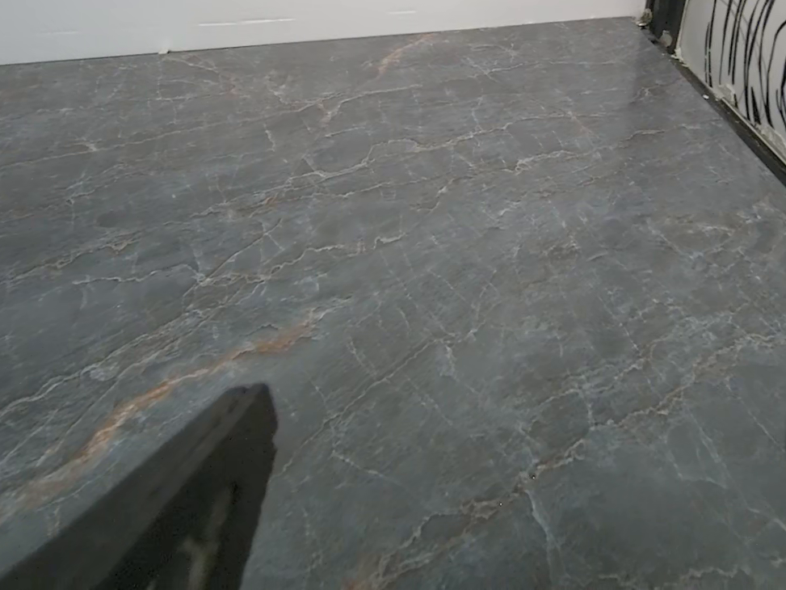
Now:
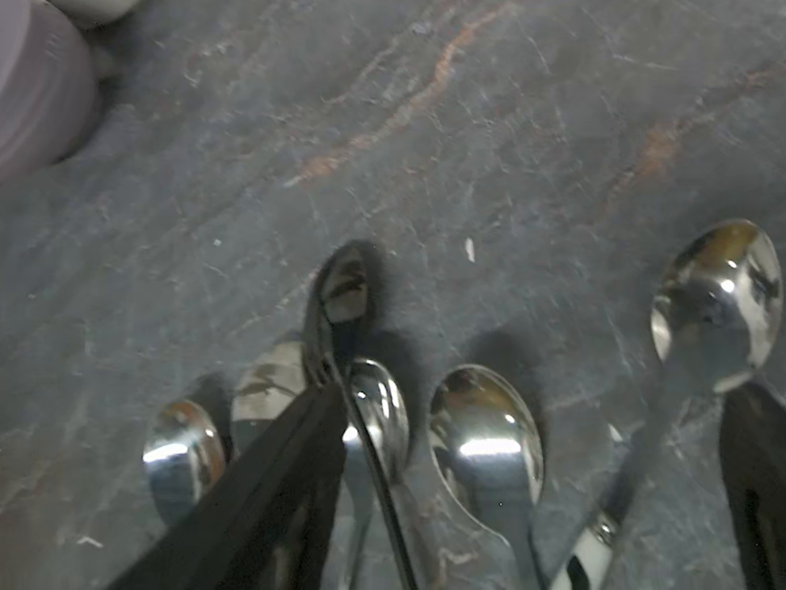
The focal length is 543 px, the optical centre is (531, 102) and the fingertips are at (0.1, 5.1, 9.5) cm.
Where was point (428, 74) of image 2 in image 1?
[78, 444]
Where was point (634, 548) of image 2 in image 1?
out of view
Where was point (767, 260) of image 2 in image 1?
out of view
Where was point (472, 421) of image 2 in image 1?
out of view
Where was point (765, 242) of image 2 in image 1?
out of view
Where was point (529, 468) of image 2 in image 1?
out of view
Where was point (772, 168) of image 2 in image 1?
out of view
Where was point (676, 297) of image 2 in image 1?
out of view
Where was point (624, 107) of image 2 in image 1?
[327, 533]
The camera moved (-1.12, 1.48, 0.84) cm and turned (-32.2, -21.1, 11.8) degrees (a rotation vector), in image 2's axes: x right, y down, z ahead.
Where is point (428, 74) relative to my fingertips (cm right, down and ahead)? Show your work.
Match in image 1: (78, 444)
Lens distortion: small, but non-square pixels can throw off triangulation
Depth by eye ≈ 26.9 cm
Right of the camera = (x - centre x) * depth / focal length = (428 - 531) * 26.9 / 543 = -5.1 cm
Down from the camera = (y - centre y) * depth / focal length = (74 - 102) * 26.9 / 543 = -1.4 cm
Offset = (right, down, depth) - fingertips = (-5.1, -1.4, 26.9) - (0.1, 5.1, 9.5) = (-5.2, -6.5, 17.4) cm
Between the fingers? no
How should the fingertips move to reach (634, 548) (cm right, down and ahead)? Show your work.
Match in image 1: out of view, so can't triangulate
Depth by eye ≈ 16.7 cm
Right of the camera ≈ 3.2 cm
Down from the camera ≈ 12.8 cm
Offset = (right, down, depth) - fingertips = (3.2, 12.8, 16.7) - (0.1, 5.1, 9.5) = (3.1, 7.7, 7.2) cm
Between the fingers? no
